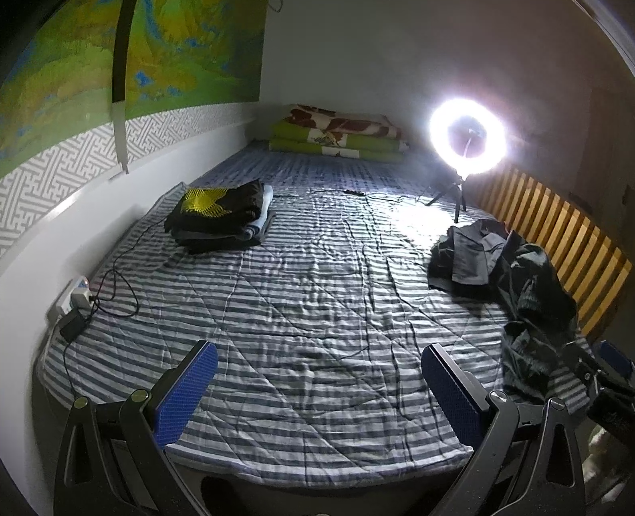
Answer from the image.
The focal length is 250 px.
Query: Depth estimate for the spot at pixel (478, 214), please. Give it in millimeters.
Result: 1006 millimeters
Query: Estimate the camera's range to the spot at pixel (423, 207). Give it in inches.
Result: 37.6 inches
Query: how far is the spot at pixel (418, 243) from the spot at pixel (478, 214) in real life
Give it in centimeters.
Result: 58.5 centimeters
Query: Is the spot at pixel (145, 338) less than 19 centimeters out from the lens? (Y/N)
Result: N
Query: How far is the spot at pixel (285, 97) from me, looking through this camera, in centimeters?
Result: 180.9 centimeters
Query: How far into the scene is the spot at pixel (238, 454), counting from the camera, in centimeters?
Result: 24.4 centimeters
